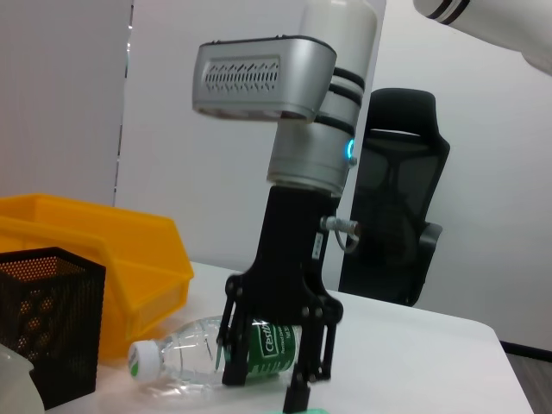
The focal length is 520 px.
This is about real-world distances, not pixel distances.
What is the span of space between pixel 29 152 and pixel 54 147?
4.8 centimetres

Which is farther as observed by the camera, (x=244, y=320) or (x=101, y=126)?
(x=101, y=126)

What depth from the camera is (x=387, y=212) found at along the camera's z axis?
2.208m

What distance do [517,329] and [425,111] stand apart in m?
1.062

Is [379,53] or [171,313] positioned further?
[379,53]

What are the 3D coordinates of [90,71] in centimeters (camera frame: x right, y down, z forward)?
(-25.9, -20.0, 76.6)

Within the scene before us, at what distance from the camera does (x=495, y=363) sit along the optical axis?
2.041ft

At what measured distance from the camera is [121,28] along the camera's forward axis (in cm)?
81.9

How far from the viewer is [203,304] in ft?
2.240

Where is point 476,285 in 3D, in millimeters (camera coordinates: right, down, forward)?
(913, 341, 2346)

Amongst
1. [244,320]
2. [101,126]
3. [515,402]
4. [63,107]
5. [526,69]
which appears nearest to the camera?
[244,320]

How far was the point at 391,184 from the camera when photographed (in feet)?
7.281

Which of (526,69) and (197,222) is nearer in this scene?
(197,222)

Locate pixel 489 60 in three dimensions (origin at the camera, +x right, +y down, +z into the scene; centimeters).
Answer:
(90.5, -61.3, 219.3)

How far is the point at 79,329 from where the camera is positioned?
418 mm

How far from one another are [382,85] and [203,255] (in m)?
1.603

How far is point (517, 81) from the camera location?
2193mm

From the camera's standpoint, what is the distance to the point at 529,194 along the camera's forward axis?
225.7cm

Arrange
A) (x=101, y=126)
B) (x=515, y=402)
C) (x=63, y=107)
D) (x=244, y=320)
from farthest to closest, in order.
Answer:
(x=101, y=126) → (x=63, y=107) → (x=515, y=402) → (x=244, y=320)

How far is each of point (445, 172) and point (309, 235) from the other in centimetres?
206.7

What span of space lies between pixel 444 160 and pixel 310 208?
1.966 metres

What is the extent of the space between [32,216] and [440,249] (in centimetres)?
200.0

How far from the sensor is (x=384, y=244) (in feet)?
7.214
